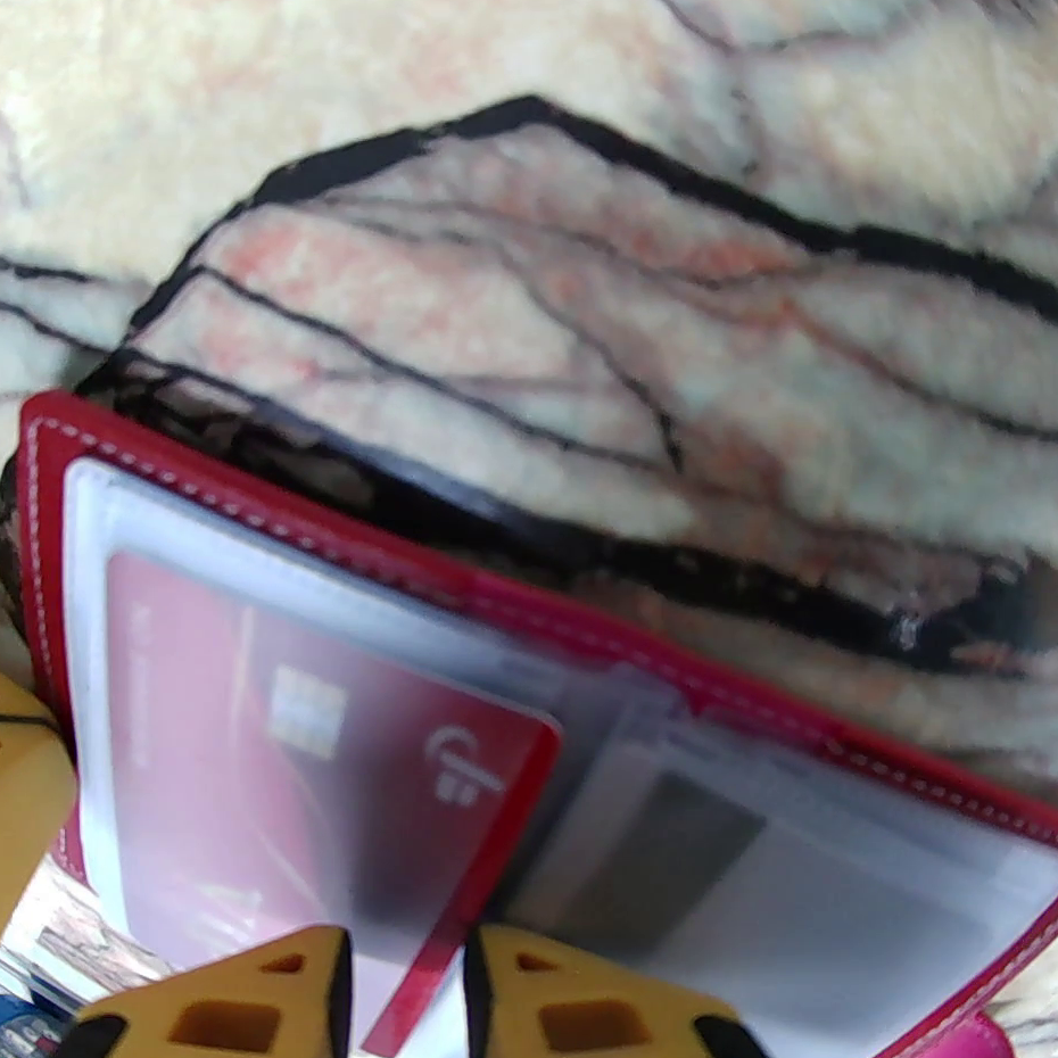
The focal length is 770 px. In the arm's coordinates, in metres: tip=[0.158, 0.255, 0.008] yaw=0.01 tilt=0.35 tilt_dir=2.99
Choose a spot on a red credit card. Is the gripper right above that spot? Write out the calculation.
Red credit card: at (291, 747)
Spot straight below the gripper: (432, 895)
Gap right in the image ≈ -0.017 m
Gap up in the image ≈ 0.022 m
Image right, in the arm's axes = (cos(yaw), sin(yaw)) = (cos(0.01), sin(0.01)) = (1.000, 0.010)
Image up, in the arm's axes = (-sin(yaw), cos(yaw)) = (-0.010, 1.000)
Move = gap right * image right + gap up * image up = -0.017 * (1.000, 0.010) + 0.022 * (-0.010, 1.000) = (-0.017, 0.022) m
Goal = tip + move = (0.158, 0.255) + (-0.017, 0.022) = (0.141, 0.277) m
Length of the move = sqrt((-0.017)^2 + 0.022^2) = 0.028 m
Lined up (within 0.02 m)? 0.028 >= 0.02, so no
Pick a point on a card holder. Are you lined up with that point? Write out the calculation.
Card holder: at (554, 634)
Spot straight below the gripper: (432, 895)
Gap right in the image ≈ 0.011 m
Gap up in the image ≈ 0.042 m
Image right, in the arm's axes = (cos(yaw), sin(yaw)) = (cos(0.01), sin(0.01)) = (1.000, 0.010)
Image up, in the arm's axes = (-sin(yaw), cos(yaw)) = (-0.010, 1.000)
Move = gap right * image right + gap up * image up = 0.011 * (1.000, 0.010) + 0.042 * (-0.010, 1.000) = (0.011, 0.042) m
Goal = tip + move = (0.158, 0.255) + (0.011, 0.042) = (0.169, 0.297) m
Length of the move = sqrt(0.011^2 + 0.042^2) = 0.043 m
Lined up (within 0.02 m)? 0.043 >= 0.02, so no
